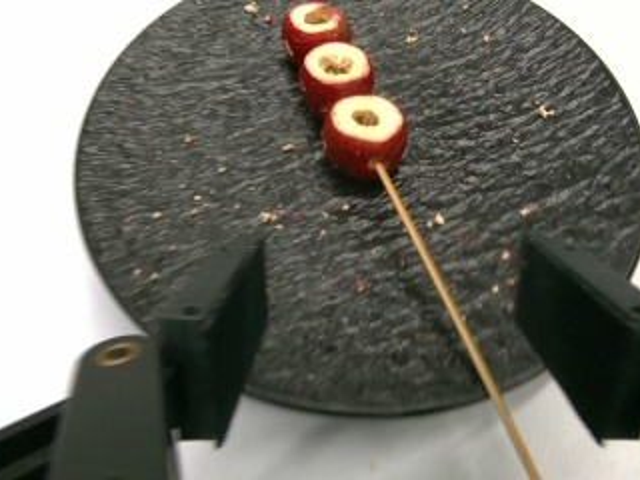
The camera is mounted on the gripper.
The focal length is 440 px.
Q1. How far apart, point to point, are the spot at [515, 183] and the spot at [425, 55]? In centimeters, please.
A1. Looks like 7.3 cm.

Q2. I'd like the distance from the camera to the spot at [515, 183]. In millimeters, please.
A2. That's 161 mm.

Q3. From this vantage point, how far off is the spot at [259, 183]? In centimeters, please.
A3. The depth is 16.5 cm.

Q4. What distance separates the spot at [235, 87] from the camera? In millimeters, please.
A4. I'd estimate 184 mm.

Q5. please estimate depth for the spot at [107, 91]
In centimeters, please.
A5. 17.1 cm.

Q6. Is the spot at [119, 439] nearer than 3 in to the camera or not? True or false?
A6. True

